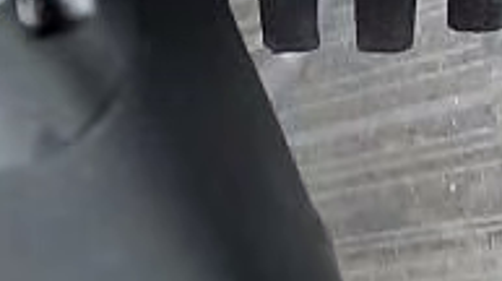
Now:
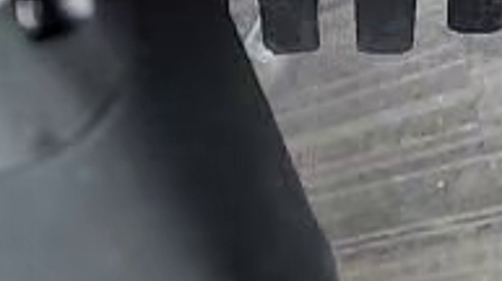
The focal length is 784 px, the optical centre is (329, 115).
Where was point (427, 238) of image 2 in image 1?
[436, 241]
